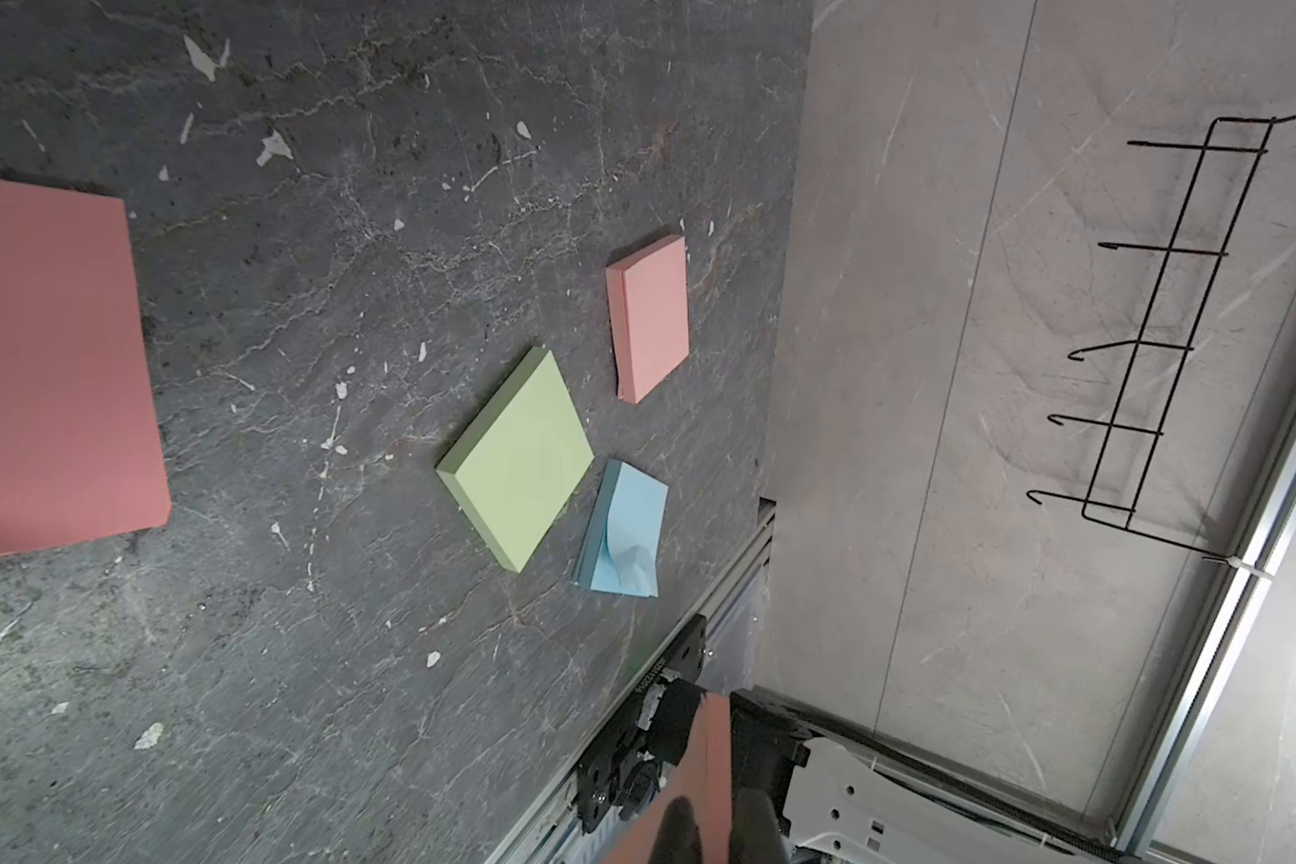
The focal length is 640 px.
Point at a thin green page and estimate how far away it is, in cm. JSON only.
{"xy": [514, 467], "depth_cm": 30.4}
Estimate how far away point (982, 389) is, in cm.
66.0
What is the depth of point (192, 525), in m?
0.188
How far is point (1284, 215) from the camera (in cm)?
52.1
